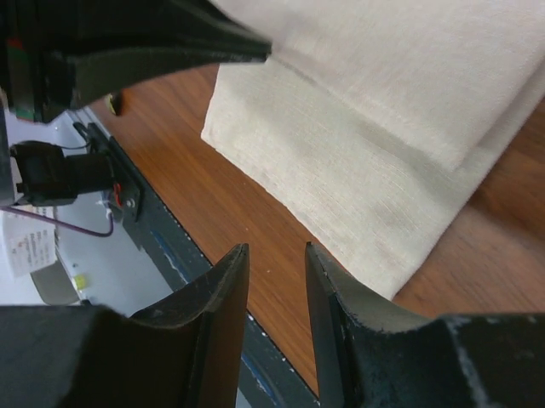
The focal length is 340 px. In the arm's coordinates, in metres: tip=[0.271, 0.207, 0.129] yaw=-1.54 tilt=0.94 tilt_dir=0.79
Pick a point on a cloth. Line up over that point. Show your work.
Cloth: at (371, 127)
Spot straight below the gripper: (392, 204)
Error right in the image ~ -0.019 m
Error up in the image ~ 0.052 m
Image right, in the arm's axes = (cos(yaw), sin(yaw)) = (cos(-1.54), sin(-1.54)) = (0.031, -1.000)
Image up, in the arm's axes = (-sin(yaw), cos(yaw)) = (1.000, 0.031)
Move = error right * image right + error up * image up = -0.019 * (0.031, -1.000) + 0.052 * (1.000, 0.031) = (0.051, 0.021) m
Target = tip + move = (0.271, 0.207) + (0.051, 0.021) = (0.322, 0.228) m
Length of the move = sqrt(0.051**2 + 0.021**2) = 0.055 m
Already lined up (within 0.02 m)? 0.055 >= 0.02, so no
